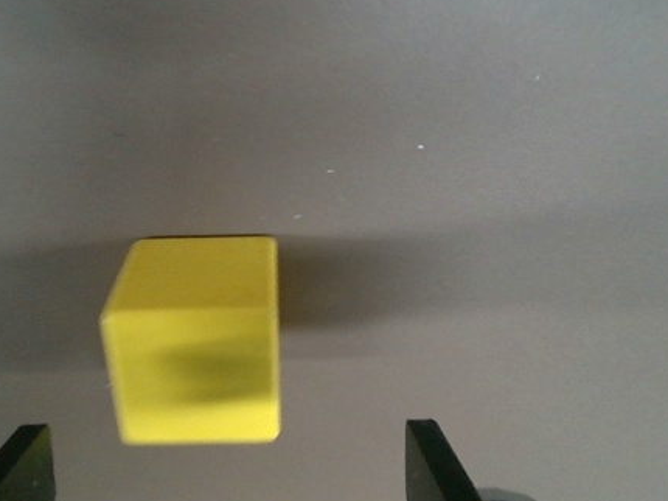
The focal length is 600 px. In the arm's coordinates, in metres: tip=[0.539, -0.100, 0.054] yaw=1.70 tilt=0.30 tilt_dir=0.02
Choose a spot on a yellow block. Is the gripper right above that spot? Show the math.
Yellow block: pixel (196, 341)
Going straight down, the gripper lands at: (236, 375)
Gap right in the image ≈ -0.011 m
Gap up in the image ≈ 0.013 m
Image right, in the arm's axes = (cos(yaw), sin(yaw)) = (cos(1.70), sin(1.70)) = (-0.129, 0.992)
Image up, in the arm's axes = (-sin(yaw), cos(yaw)) = (-0.992, -0.129)
Move = gap right × image right + gap up × image up = -0.011 × (-0.129, 0.992) + 0.013 × (-0.992, -0.129) = (-0.011, -0.013) m
Target = tip + move = (0.539, -0.100) + (-0.011, -0.013) = (0.528, -0.113) m
Length of the move = √((-0.011)² + (-0.013)²) = 0.017 m
Lined up (within 0.02 m)? 0.017 < 0.02, so yes
